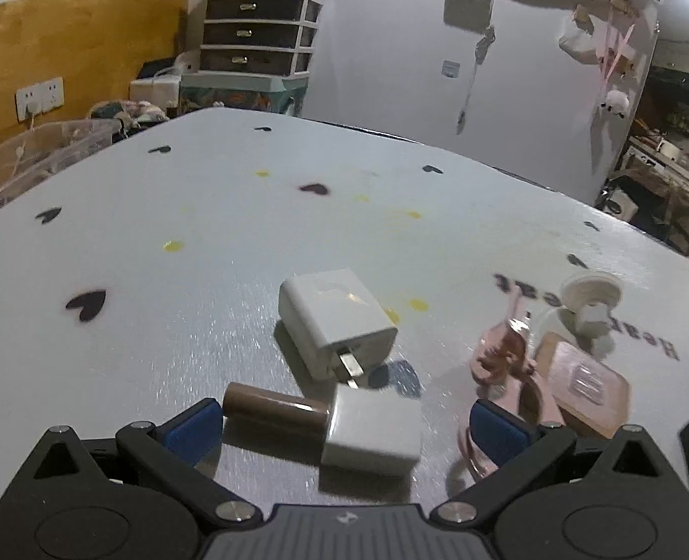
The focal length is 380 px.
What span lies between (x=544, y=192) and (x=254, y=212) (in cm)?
45.7

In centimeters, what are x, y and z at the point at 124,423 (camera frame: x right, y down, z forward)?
(-10.1, 6.3, 14.2)

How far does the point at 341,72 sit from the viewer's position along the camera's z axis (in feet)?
3.84

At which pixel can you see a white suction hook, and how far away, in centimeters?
(591, 300), 24.1 centimeters

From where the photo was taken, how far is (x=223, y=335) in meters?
0.20

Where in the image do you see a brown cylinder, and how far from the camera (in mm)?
(274, 405), 146 mm

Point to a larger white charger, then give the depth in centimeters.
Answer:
[335,330], 17.5 centimeters

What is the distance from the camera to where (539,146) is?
3.660ft

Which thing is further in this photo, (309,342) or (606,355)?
(606,355)

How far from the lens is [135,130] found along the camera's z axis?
2.796 ft

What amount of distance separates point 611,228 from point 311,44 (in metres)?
1.07

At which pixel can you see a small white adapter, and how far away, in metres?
(372,433), 0.139 metres

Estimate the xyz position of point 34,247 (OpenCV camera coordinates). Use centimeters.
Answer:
(-25.3, -3.4, 23.0)

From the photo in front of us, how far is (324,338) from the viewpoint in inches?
6.68

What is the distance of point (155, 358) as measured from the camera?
175 mm

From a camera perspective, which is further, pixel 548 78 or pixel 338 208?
pixel 548 78

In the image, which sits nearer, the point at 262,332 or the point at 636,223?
the point at 262,332

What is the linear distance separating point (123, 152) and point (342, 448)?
45.5cm

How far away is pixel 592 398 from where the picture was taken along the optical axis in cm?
17.9

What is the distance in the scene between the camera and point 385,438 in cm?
13.8

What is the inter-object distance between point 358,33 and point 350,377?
126.6 cm
